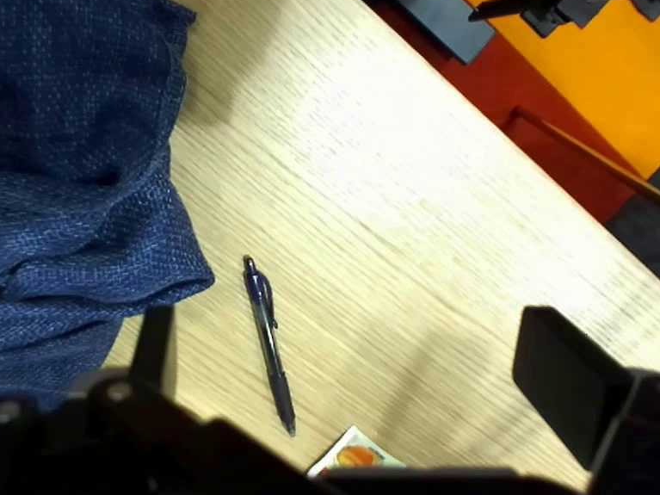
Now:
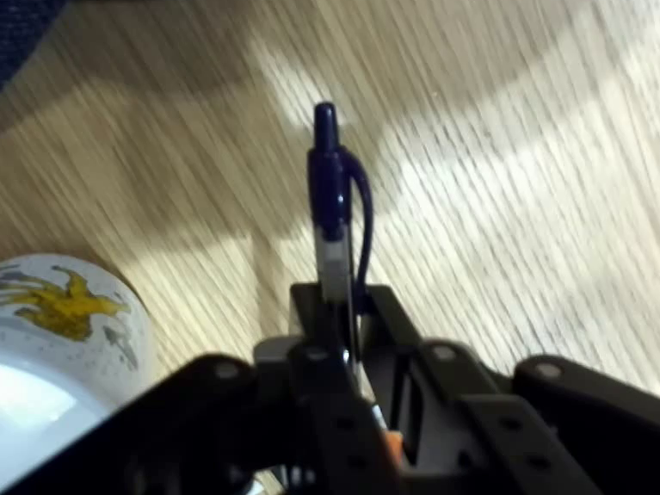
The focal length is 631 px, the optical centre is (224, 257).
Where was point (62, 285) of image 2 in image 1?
hidden
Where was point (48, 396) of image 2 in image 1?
hidden
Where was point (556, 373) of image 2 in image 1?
on the gripper
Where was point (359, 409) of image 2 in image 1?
on the gripper
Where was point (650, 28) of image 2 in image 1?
[392, 225]
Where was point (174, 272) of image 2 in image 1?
[216, 405]
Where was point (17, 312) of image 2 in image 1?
hidden
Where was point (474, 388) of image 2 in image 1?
on the gripper
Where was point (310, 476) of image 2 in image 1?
on the gripper
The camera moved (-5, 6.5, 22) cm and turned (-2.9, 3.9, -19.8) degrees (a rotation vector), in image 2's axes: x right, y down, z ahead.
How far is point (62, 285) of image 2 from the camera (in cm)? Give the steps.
In image 1: hidden, so can't triangulate
Estimated depth ≈ 20.1 cm
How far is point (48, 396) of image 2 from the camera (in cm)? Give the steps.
In image 1: hidden, so can't triangulate
Estimated depth ≈ 23.3 cm
